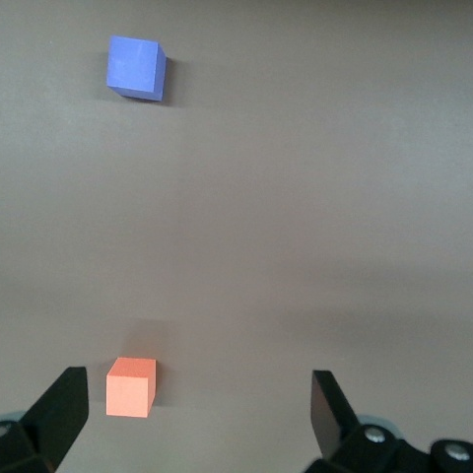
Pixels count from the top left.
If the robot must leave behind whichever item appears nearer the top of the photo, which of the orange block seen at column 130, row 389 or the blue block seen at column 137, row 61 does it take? the orange block
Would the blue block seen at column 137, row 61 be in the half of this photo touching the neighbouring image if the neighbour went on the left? yes
